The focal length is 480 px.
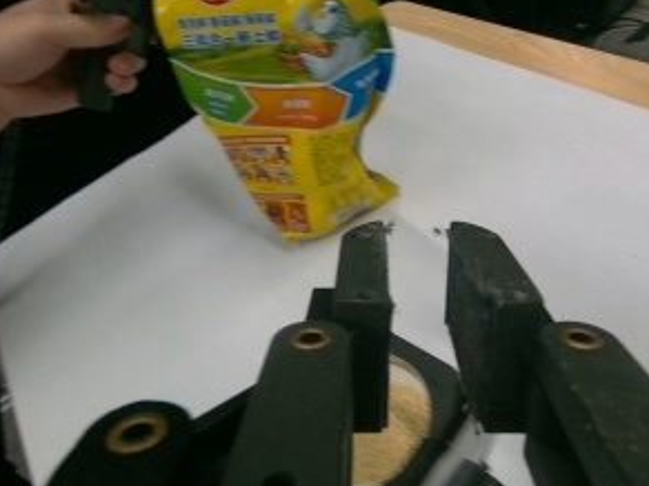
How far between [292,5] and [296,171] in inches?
4.08

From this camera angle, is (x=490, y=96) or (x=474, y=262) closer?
(x=474, y=262)

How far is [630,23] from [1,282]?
1845 millimetres

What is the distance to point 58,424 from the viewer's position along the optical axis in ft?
1.18

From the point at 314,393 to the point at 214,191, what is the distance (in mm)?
422

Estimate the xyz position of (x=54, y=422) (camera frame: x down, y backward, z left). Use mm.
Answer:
(127, -363, 188)

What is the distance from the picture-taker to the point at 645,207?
0.984 feet

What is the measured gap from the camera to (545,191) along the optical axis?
0.34 meters

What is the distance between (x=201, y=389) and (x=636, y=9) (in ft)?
6.22

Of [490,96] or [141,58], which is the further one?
[490,96]

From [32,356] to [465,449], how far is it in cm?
36.5

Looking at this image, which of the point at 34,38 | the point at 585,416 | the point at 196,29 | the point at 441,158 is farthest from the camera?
the point at 441,158

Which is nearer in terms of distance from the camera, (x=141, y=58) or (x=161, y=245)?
(x=141, y=58)

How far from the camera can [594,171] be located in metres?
0.33

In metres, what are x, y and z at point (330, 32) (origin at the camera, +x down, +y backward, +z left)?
(-0.118, -0.270, -0.004)

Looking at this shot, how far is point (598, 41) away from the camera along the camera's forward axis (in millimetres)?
1506

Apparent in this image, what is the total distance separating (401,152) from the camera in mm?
417

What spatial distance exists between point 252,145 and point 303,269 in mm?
100

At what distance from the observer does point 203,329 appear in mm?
369

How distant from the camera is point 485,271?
8.2 centimetres

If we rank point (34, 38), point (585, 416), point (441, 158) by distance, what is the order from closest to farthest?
1. point (585, 416)
2. point (34, 38)
3. point (441, 158)

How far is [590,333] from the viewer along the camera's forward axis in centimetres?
6.7

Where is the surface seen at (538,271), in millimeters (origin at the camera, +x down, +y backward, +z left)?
(19, -300, -139)
